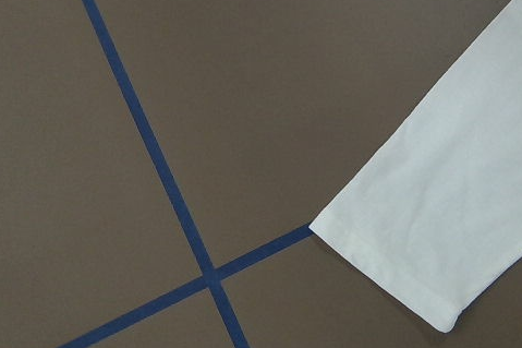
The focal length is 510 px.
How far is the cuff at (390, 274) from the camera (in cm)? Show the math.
Real span: about 12.9 cm
Opposite edges: (316, 218), (453, 322)
Apparent span = sqrt((453 - 316)^2 + (322 - 218)^2) = 172 px
Depth = focal length * real span / apparent span = 510 * 12.9 / 172 = 38.2 cm
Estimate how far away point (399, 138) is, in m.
0.415
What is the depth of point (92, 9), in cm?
44.5
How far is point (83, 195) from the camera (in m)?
0.406
